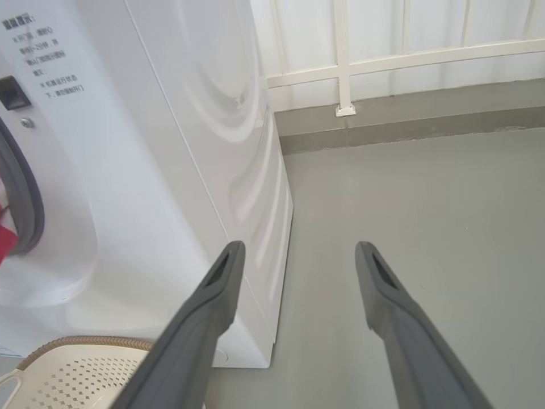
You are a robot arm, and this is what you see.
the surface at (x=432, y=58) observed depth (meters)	0.985
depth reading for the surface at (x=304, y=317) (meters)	0.535
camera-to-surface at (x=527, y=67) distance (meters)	1.036
